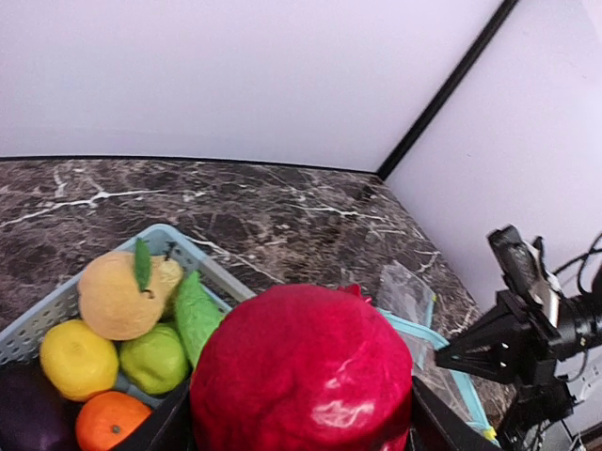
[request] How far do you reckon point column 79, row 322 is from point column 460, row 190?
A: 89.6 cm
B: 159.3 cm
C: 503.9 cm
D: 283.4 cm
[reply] A
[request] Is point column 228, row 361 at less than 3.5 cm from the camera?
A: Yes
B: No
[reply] B
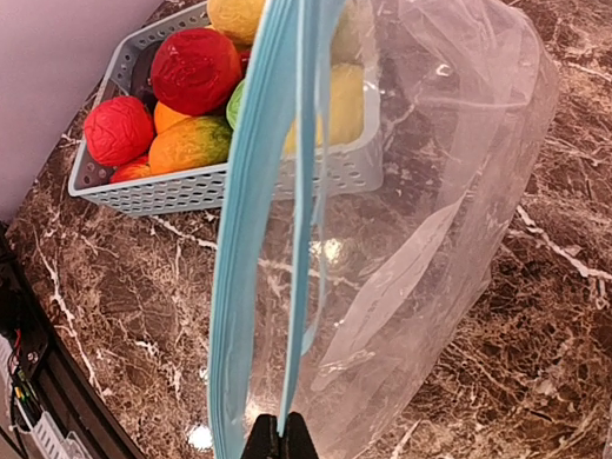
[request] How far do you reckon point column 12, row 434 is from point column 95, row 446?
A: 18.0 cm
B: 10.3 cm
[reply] A
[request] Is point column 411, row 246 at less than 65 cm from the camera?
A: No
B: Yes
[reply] B
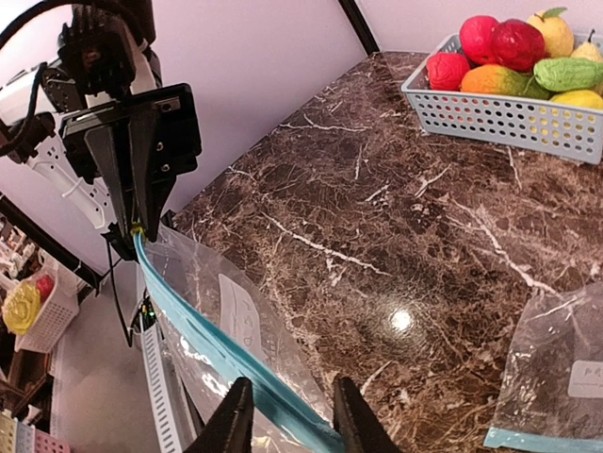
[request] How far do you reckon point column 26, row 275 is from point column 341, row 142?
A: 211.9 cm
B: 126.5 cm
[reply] B
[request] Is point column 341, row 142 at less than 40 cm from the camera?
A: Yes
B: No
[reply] B
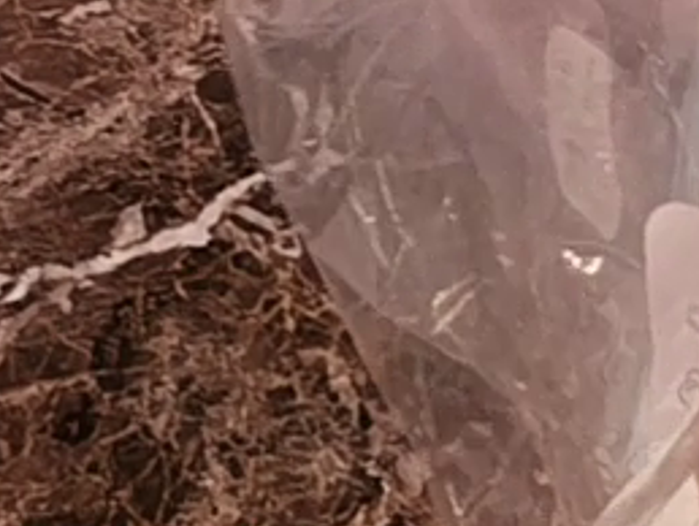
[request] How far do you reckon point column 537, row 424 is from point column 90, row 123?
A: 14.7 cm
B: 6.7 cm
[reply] A
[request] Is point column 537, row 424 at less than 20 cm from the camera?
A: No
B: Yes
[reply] A
